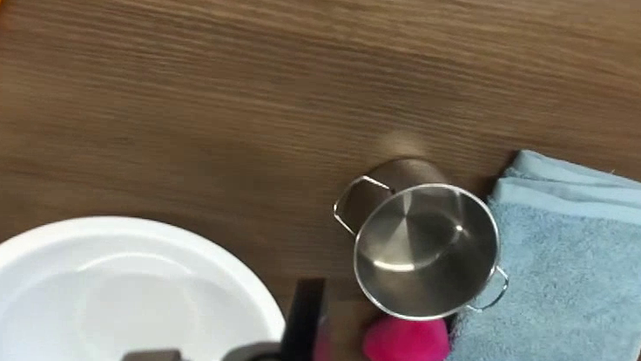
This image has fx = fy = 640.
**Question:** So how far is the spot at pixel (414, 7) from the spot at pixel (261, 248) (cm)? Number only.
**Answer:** 19.8

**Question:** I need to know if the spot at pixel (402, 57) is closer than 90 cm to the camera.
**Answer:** yes

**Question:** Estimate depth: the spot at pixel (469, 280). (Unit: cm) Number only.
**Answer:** 42.6

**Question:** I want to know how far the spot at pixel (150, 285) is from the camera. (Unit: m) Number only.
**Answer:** 0.467

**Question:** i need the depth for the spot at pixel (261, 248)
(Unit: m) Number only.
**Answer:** 0.468

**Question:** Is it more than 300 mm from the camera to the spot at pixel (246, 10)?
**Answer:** yes

